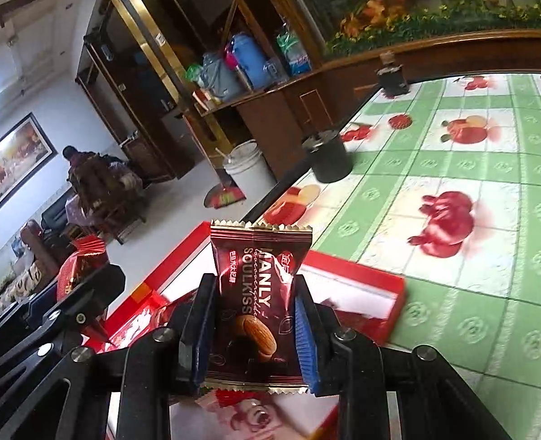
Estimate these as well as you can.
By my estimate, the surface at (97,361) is 6.5 centimetres from the camera.
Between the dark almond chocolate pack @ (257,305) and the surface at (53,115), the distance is 536.4 centimetres.
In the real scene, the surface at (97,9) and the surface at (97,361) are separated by 364.0 centimetres, point to point.
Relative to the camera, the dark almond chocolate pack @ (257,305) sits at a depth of 10.8 centimetres.
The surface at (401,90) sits 48.5 centimetres from the camera.
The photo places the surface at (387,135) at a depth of 39.3 centimetres.
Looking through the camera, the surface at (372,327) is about 16.1 centimetres away.
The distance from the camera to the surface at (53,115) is 347.8 centimetres.
